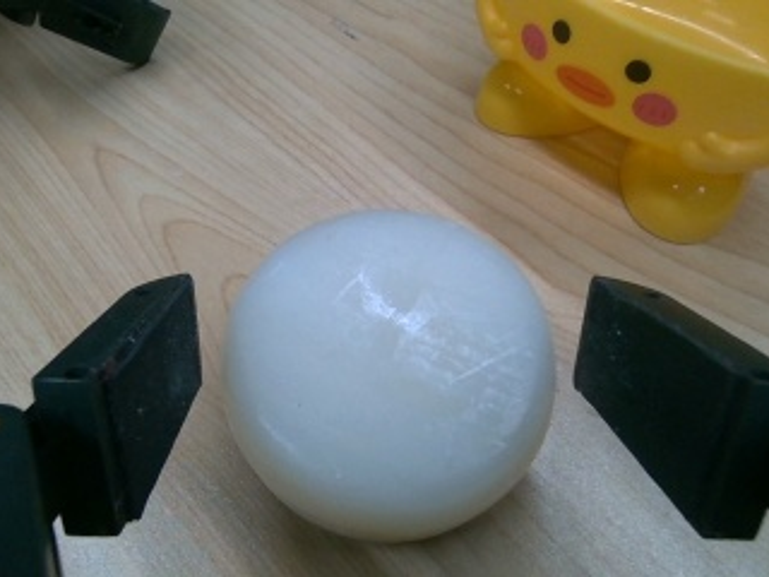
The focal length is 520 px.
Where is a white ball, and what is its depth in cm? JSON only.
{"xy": [390, 359], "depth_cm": 8.1}
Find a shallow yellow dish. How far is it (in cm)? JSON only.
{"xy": [712, 78], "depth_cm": 10.9}
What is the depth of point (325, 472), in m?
0.089
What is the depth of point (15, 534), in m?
0.047
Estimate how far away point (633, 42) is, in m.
0.115
